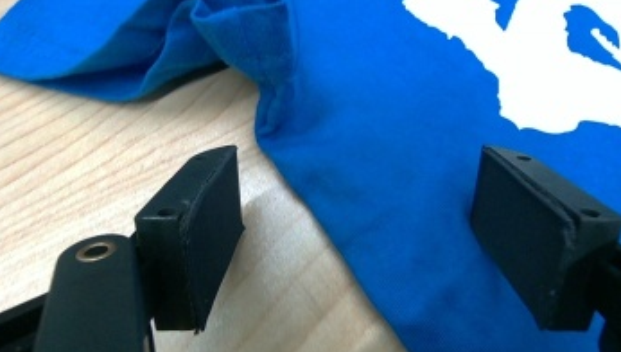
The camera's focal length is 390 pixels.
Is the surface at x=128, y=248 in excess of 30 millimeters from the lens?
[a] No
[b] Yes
b
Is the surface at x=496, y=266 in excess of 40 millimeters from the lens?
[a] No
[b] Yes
b
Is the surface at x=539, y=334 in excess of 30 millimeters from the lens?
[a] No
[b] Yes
b
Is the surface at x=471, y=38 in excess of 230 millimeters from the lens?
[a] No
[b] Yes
a
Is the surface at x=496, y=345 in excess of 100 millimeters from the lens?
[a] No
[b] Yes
a
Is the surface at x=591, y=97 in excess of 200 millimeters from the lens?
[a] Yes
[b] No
b
